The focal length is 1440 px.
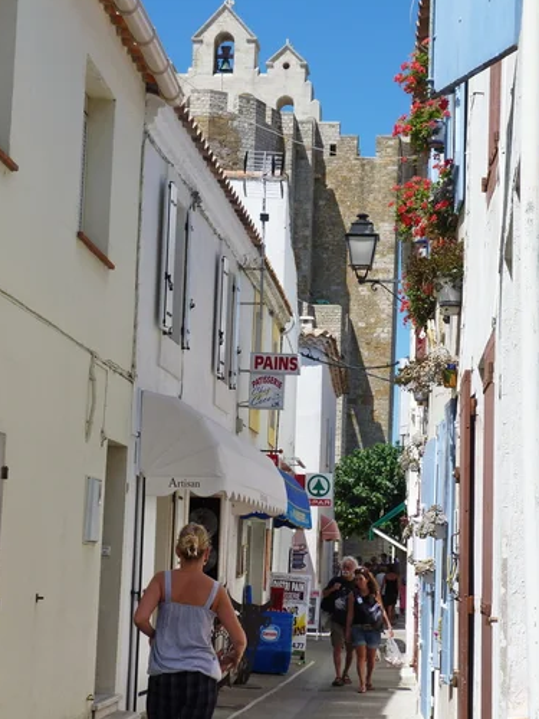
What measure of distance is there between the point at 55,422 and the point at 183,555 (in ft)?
9.81

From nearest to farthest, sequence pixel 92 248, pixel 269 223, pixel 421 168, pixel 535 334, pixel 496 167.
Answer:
pixel 535 334 < pixel 496 167 < pixel 92 248 < pixel 421 168 < pixel 269 223

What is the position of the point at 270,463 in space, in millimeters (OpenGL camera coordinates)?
(18, -1321, -18310)

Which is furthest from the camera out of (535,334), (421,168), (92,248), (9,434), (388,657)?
(388,657)

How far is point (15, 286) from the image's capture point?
357 inches

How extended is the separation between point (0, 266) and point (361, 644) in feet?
34.0

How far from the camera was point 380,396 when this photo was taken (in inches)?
3115

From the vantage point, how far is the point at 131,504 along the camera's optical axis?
1319 centimetres

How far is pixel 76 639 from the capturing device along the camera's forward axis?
11.3 m

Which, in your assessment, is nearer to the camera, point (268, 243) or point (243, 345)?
point (243, 345)

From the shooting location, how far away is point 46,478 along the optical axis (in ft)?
33.2

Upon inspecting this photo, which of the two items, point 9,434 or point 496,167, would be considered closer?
point 496,167

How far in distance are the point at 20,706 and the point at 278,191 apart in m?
19.7

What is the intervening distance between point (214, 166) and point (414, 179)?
15.3 feet

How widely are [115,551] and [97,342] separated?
216 centimetres

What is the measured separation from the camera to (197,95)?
72.2 m

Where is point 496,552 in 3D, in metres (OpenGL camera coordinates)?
(0.96, -0.82, -6.10)

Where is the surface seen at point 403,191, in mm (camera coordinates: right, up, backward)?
(1109, 1390, -11971)

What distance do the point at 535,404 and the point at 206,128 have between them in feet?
227

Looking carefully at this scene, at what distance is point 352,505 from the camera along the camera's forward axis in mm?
56916

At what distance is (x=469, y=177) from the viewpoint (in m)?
9.64

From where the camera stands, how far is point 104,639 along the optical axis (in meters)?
12.8

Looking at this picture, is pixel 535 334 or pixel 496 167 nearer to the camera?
pixel 535 334
